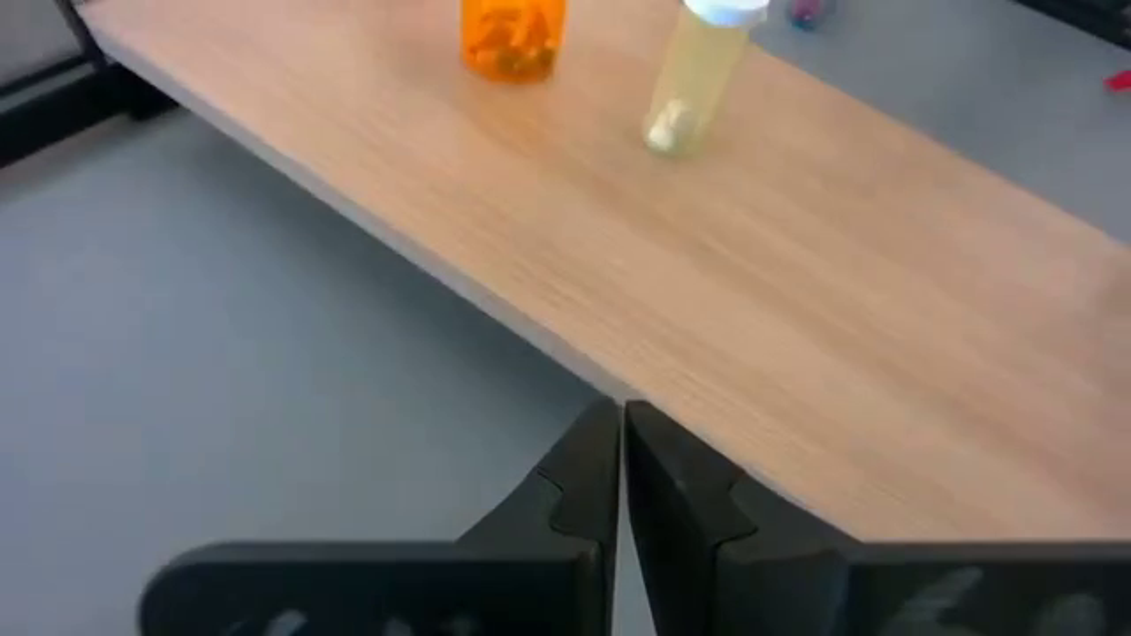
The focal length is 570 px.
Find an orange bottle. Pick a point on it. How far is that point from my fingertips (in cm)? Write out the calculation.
Where the fingertips would meet: at (623, 423), depth ≈ 11.0 cm
Orange bottle: at (513, 27), depth ≈ 20.8 cm
Forward = object depth − fingertip depth = 20.8 − 11.0 = 9.8 cm
Right of the fingertips ≈ -3.1 cm
Down from the fingertips ≈ -12.7 cm
Straight-line distance = √(forward² + right² + down²) = √(9.8² + (-3.1)² + (-12.7)²) = 16.3 cm
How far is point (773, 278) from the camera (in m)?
0.195
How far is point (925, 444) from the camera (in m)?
0.171
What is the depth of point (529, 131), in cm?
21.2
